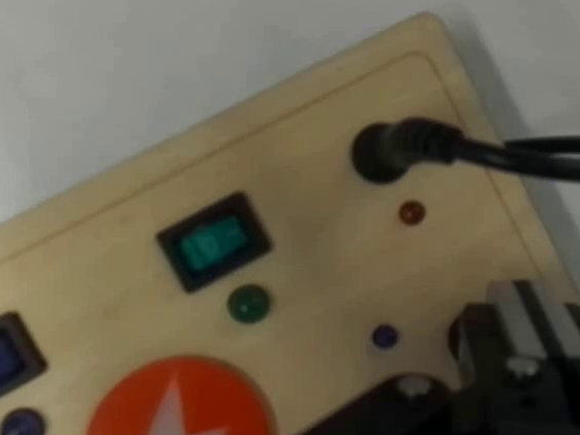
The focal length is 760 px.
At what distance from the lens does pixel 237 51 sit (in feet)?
0.65

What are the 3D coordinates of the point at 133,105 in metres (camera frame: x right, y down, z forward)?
(-0.038, -0.028, 0.197)

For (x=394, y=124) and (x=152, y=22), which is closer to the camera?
(x=394, y=124)

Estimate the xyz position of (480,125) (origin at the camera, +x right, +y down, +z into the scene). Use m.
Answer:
(0.044, -0.021, 0.172)

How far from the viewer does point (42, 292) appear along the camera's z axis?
0.544 feet

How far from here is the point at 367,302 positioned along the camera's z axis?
0.553ft

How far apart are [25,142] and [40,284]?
46 mm

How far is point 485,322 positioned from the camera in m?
0.15

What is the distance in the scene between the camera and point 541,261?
6.73 inches

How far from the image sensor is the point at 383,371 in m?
0.17

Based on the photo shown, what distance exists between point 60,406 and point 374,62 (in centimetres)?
10.1

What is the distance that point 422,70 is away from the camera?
17.2 centimetres

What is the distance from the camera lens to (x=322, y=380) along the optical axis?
0.549ft

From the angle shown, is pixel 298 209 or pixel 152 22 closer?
pixel 298 209

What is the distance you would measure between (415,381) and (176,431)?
67mm

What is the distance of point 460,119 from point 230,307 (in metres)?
0.07

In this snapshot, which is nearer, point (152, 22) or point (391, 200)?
point (391, 200)

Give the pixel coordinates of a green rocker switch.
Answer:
[215,241]
